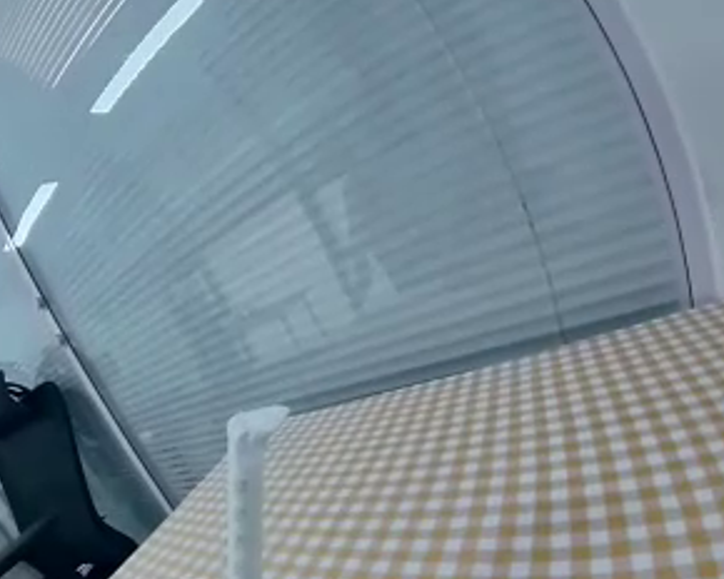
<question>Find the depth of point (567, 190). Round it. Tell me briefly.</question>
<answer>It's roughly 42 cm from the lens.</answer>
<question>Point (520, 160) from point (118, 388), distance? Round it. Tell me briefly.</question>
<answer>Looks like 85 cm.</answer>
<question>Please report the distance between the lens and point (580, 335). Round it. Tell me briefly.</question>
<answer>The depth is 45 cm.</answer>
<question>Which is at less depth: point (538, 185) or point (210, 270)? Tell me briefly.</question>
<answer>That's point (538, 185).</answer>
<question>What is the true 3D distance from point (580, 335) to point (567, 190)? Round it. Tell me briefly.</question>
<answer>About 16 cm, straight-line.</answer>
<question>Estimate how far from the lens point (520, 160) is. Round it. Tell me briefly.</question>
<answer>It's roughly 43 cm from the lens.</answer>
